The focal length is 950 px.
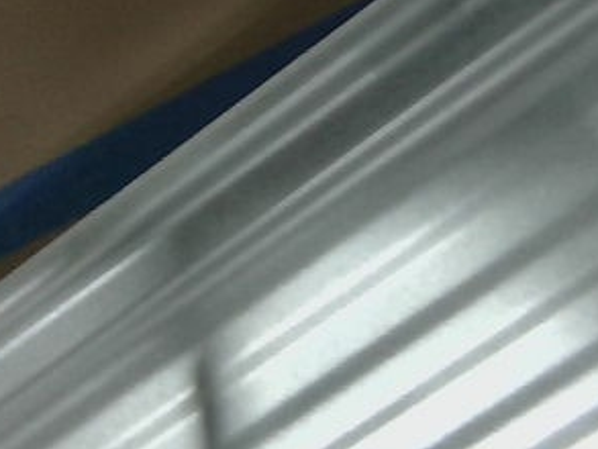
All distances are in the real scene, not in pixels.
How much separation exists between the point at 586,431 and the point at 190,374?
6.7 cm

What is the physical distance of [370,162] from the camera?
5.88 inches

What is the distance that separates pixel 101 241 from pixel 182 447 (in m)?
0.04

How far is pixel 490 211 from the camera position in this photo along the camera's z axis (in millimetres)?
150

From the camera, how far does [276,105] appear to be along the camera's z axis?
14.3 cm

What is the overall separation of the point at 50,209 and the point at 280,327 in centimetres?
4.3

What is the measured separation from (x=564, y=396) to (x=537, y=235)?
2.8 cm

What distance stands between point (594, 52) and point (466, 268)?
40mm

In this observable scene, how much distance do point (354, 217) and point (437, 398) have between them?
0.112 feet

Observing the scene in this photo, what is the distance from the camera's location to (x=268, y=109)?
14.4 centimetres

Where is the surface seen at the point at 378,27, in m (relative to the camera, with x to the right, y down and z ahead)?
(0.012, -0.029, 0.137)

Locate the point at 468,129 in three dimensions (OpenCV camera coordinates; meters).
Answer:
(0.026, -0.015, 0.146)

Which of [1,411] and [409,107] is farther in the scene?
[1,411]

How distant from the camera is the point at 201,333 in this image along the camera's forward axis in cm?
16.1

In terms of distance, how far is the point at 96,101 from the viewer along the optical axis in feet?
0.50

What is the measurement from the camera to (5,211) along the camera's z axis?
0.526 feet

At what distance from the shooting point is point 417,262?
153 mm

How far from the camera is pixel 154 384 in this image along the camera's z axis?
164mm

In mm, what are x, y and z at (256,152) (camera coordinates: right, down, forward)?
(-7, -11, 148)
